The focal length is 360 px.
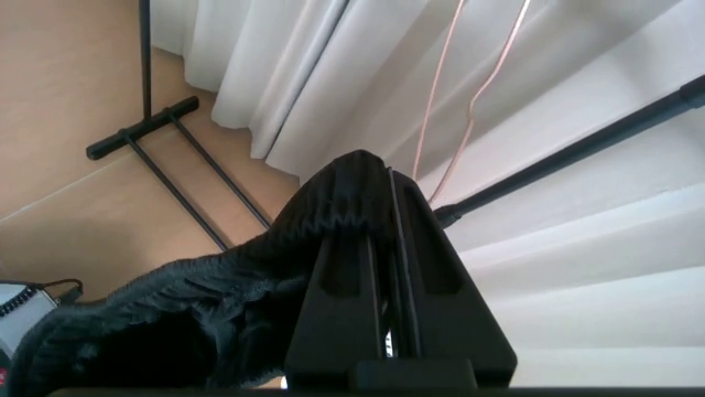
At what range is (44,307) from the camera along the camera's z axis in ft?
2.436
